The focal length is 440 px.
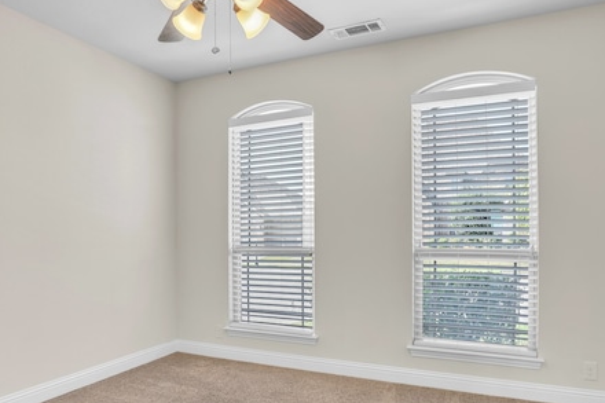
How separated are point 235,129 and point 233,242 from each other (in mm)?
1082

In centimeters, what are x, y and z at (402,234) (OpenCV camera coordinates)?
(79, 27, 349)

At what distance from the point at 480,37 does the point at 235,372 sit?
10.8 ft

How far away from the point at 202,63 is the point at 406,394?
10.7 ft

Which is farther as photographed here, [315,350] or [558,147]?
[315,350]

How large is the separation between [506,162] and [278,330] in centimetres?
233

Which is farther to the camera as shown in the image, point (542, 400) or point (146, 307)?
point (146, 307)

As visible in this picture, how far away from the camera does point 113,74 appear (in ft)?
12.7

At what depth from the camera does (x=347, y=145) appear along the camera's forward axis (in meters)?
3.75

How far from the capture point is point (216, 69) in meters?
4.23

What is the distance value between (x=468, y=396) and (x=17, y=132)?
3.69 m

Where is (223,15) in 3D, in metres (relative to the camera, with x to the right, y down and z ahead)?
(-0.55, -1.28, 3.17)

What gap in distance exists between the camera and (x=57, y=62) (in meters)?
3.39

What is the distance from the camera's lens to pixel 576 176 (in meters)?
3.03

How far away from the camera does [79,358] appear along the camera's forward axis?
134 inches

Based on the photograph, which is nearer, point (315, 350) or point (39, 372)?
point (39, 372)

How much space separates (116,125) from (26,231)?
122 centimetres

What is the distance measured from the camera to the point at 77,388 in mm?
3344

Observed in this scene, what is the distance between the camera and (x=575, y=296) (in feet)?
9.81

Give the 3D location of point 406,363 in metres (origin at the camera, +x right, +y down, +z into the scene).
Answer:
(0.82, 1.29, 3.42)

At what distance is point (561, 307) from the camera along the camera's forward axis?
302 cm
